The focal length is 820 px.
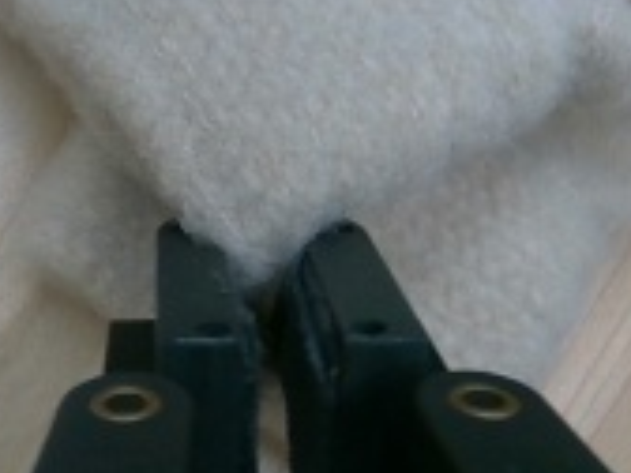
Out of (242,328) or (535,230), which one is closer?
(242,328)

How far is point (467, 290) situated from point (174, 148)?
0.141 ft

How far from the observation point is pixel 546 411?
75 mm

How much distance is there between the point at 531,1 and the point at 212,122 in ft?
0.14

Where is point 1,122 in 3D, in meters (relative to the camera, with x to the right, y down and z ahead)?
(-0.048, -0.018, 0.121)

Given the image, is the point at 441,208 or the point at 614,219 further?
the point at 614,219

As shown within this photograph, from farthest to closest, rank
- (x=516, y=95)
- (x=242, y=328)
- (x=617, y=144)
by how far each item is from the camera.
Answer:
(x=617, y=144) → (x=516, y=95) → (x=242, y=328)

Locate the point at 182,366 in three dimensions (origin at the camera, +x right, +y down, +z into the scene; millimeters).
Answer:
(-13, 12, 76)

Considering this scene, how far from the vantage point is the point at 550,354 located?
0.12 meters

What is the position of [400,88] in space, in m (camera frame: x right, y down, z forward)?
(0.009, -0.017, 0.097)

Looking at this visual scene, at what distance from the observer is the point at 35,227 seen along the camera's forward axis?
11.4 cm

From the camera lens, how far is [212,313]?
0.263 feet

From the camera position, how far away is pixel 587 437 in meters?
0.14

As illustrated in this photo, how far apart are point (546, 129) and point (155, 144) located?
56 millimetres

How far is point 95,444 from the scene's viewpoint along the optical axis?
6.5 cm

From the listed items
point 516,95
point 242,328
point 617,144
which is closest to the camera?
point 242,328

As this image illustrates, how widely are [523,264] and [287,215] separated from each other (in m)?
0.04

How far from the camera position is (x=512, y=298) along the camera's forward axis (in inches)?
4.38

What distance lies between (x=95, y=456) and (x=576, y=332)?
9.8 cm

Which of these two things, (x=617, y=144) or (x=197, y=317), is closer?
(x=197, y=317)

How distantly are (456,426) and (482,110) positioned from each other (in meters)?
0.04

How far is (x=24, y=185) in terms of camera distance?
4.68 inches

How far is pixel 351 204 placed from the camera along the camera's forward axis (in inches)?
3.88
